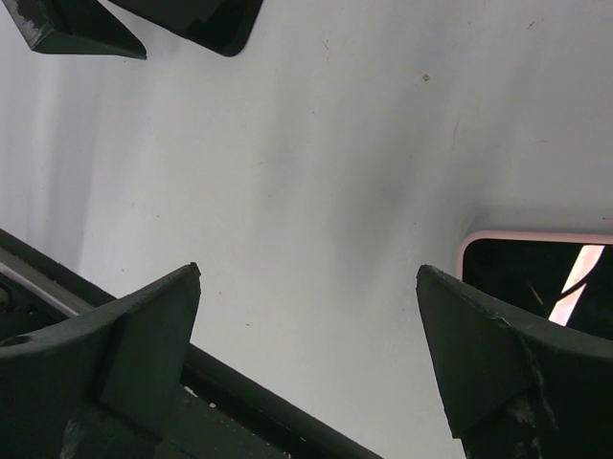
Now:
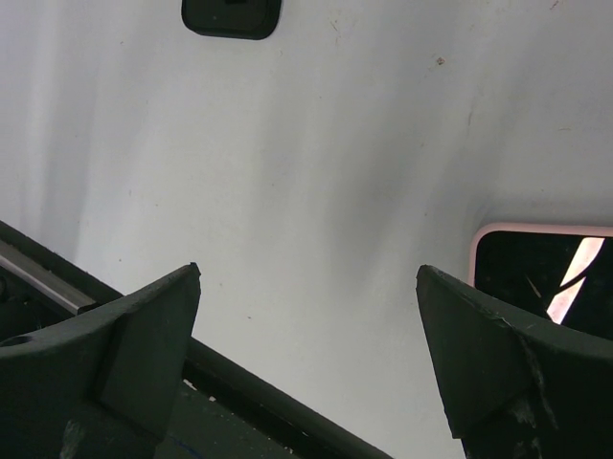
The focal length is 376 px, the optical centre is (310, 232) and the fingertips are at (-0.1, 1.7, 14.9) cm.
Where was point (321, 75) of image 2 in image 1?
[314, 91]
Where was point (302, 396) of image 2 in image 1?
[299, 401]
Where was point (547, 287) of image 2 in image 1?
[548, 293]
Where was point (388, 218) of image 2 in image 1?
[382, 225]
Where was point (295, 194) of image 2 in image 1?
[294, 204]
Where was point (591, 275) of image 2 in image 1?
[591, 283]
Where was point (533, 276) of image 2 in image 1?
[533, 283]
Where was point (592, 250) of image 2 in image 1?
[592, 257]
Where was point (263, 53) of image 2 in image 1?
[259, 70]
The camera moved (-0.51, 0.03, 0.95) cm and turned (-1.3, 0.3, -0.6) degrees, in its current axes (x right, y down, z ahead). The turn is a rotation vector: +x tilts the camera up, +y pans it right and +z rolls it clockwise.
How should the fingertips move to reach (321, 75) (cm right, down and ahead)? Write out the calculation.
Same point in image 1: (314, 91)
Lens distortion: small
Without the rotation = (314, 91) rotated by (1.3, -0.3, 0.6) degrees = (314, 81)
Disparity in x = 314 − 321 = -7 px, too small to triangulate
Depth ≈ 24.2 cm
Right of the camera = (x − centre x) × depth / focal length = (321 − 310) × 24.2 / 376 = 0.7 cm
Down from the camera = (y − centre y) × depth / focal length = (75 − 232) × 24.2 / 376 = -10.1 cm
From the fingertips = (right, down, depth) − fingertips = (0.7, -10.1, 24.2) − (-0.1, 1.7, 14.9) = (0.8, -11.8, 9.3) cm
Would closing now pinch that exact spot? no
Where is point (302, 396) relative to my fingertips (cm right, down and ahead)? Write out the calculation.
Same point in image 1: (299, 401)
Lens distortion: small
Without the rotation = (299, 401) rotated by (1.3, -0.3, 0.6) degrees = (295, 391)
Disparity in x = 295 − 302 = -7 px, too small to triangulate
Depth ≈ 27.9 cm
Right of the camera = (x − centre x) × depth / focal length = (302 − 310) × 27.9 / 376 = -0.6 cm
Down from the camera = (y − centre y) × depth / focal length = (396 − 232) × 27.9 / 376 = 12.2 cm
From the fingertips = (right, down, depth) − fingertips = (-0.6, 12.2, 27.9) − (-0.1, 1.7, 14.9) = (-0.5, 10.5, 13.0) cm
Would closing now pinch that exact spot? no
